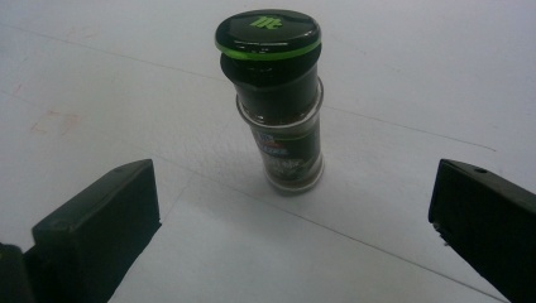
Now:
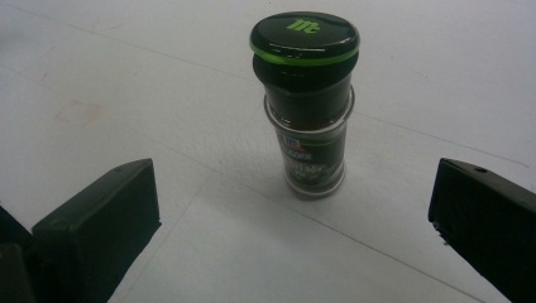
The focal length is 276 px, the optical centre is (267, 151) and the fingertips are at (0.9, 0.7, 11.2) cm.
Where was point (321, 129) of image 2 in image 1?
[293, 123]
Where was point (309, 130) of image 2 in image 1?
[281, 124]
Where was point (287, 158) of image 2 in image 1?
[264, 155]
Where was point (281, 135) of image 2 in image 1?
[256, 132]
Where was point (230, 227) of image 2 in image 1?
[214, 228]
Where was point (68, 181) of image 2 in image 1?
[47, 192]
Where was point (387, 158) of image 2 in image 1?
[364, 150]
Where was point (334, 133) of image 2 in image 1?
[306, 126]
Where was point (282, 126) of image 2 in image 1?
[255, 123]
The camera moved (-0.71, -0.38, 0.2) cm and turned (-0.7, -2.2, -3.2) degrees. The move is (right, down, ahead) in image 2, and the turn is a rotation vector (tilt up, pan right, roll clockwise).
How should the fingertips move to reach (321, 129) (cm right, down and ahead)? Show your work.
Match in image 1: (293, 123)
Lens distortion: small
With the camera's turn undone = (293, 123) rotated by (0.7, 2.2, 3.2) degrees = (305, 121)
Shift in x = 305 − 321 = -16 px
Pixels from centre = 305 − 267 = 38 px
Depth = (focal length × move right − pixels from centre × move ahead) ÷ shift = (276 × (-0.71) − 38 × 0.2) ÷ (-16) = (-195.96 − 7.6) ÷ (-16) = -203.56 ÷ (-16) = 12.7 cm
Right of the camera = (x − centre x) × depth ÷ focal length = (321 − 267) × 12.7 ÷ 276 = 2.5 cm
Down from the camera = (y − centre y) × depth ÷ focal length = (129 − 151) × 12.7 ÷ 276 = -1.0 cm
Offset = (right, down, depth) − fingertips = (2.5, -1.0, 12.7) − (0.9, 0.7, 11.2) = (1.6, -1.7, 1.5) cm
Is that point where the fingertips would close? no
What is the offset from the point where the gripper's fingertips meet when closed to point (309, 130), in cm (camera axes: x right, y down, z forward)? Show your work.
Match in image 1: (281, 124)
Lens distortion: small
With the camera's turn undone = (281, 124) rotated by (0.7, 2.2, 3.2) degrees = (293, 122)
Shift in x = 293 − 309 = -16 px
Pixels from centre = 293 − 267 = 26 px
Depth = (focal length × move right − pixels from centre × move ahead) ÷ shift = (276 × (-0.71) − 26 × 0.2) ÷ (-16) = (-195.96 − 5.2) ÷ (-16) = -201.16 ÷ (-16) = 12.6 cm
Right of the camera = (x − centre x) × depth ÷ focal length = (309 − 267) × 12.6 ÷ 276 = 1.9 cm
Down from the camera = (y − centre y) × depth ÷ focal length = (130 − 151) × 12.6 ÷ 276 = -1.0 cm
Offset = (right, down, depth) − fingertips = (1.9, -1.0, 12.6) − (0.9, 0.7, 11.2) = (1.0, -1.7, 1.4) cm
Is that point where the fingertips would close? no
